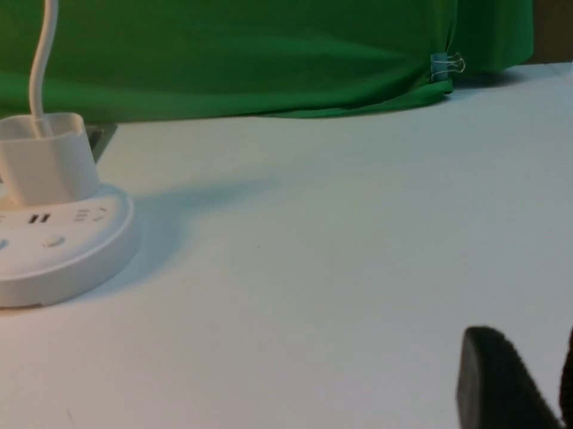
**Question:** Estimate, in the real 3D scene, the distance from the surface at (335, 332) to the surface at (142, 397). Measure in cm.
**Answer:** 11.6

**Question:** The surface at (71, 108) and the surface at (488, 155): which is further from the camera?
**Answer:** surface at (71, 108)

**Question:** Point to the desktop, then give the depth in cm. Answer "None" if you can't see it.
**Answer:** (360, 238), 42.1 cm

